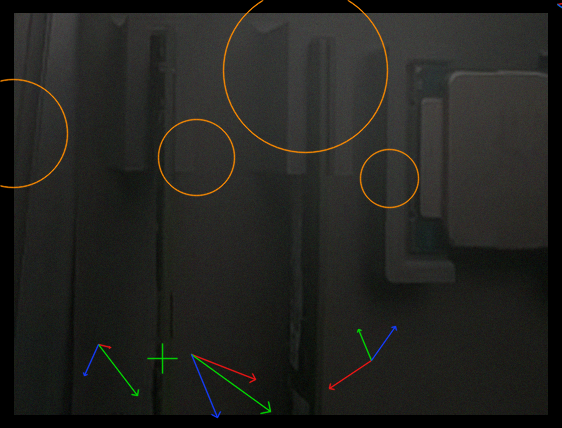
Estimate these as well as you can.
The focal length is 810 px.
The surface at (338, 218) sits 210 millimetres from the camera.
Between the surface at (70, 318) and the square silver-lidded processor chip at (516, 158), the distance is 115 millimetres.
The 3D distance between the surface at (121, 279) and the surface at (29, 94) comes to 52 millimetres.
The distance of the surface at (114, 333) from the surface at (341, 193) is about 66 millimetres.
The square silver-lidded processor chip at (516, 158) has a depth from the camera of 209 millimetres.
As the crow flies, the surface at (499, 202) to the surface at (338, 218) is 38 millimetres.
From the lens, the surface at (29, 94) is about 195 millimetres away.
